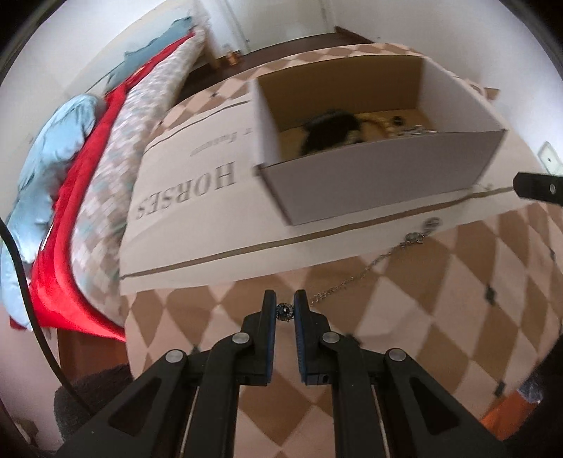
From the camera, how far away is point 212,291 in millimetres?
164

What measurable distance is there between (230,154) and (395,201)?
0.569ft

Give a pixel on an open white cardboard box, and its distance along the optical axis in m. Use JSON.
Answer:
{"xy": [383, 183], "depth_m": 0.127}

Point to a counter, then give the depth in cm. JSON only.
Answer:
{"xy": [404, 338], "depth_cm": 11.6}

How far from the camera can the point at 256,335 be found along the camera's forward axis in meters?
0.079

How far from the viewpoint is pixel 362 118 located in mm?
187

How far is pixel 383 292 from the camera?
13.2 cm

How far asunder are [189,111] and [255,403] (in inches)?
16.09

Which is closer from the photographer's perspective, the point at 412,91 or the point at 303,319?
the point at 303,319

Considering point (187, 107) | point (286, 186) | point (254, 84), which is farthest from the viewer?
point (187, 107)

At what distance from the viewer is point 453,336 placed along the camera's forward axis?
0.343 ft

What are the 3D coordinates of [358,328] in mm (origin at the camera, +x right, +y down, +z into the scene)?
(49, 58, 127)

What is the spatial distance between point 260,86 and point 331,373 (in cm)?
21.2

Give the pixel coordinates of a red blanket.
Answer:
(70, 246)

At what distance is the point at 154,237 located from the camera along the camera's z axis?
20.6 centimetres

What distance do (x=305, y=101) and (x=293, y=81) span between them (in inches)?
1.04

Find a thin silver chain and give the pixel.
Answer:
(366, 271)

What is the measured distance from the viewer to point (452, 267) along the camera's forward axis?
0.122 metres

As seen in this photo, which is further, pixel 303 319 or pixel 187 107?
pixel 187 107

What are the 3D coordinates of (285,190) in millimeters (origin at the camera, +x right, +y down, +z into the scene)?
(1, -29, 125)

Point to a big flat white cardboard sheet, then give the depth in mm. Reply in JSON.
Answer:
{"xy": [197, 197], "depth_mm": 209}

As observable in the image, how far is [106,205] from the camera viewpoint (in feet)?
0.911

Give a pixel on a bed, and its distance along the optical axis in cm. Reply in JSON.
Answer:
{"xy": [116, 183], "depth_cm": 30.3}
